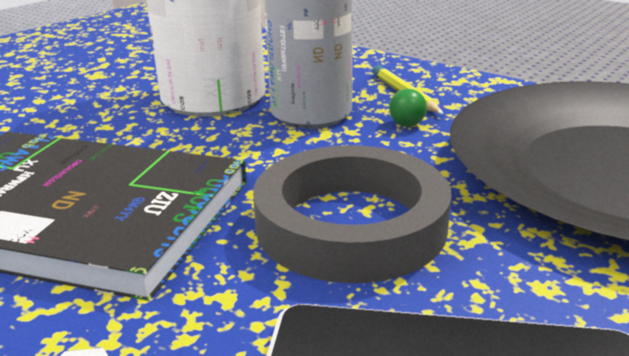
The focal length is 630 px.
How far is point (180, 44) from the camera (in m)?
0.47
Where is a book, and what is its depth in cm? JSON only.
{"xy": [106, 211], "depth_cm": 34.3}
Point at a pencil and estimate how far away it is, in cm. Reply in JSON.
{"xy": [401, 84], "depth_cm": 53.1}
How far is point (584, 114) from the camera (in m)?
0.47
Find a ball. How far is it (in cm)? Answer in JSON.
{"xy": [408, 107], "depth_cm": 45.8}
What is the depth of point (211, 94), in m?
0.49
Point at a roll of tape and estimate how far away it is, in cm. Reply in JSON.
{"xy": [351, 243], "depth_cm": 29.9}
